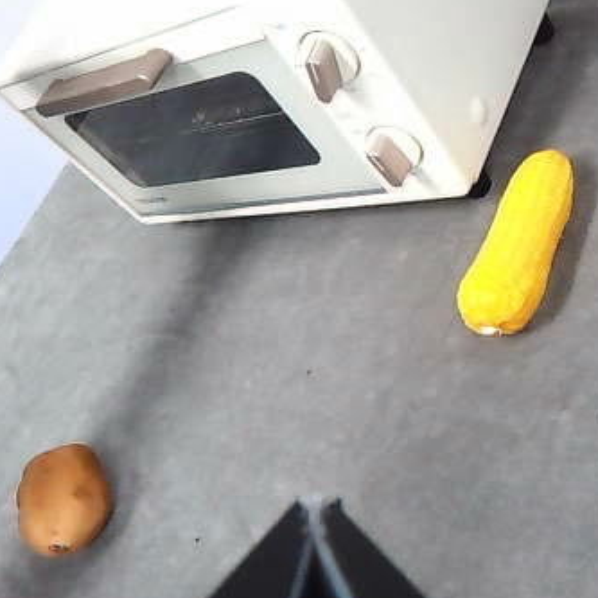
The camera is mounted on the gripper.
Query: Please work out how wide the yellow bumpy vegetable is. Roughly is fine. Reply in plain English.
Result: roughly 4 cm
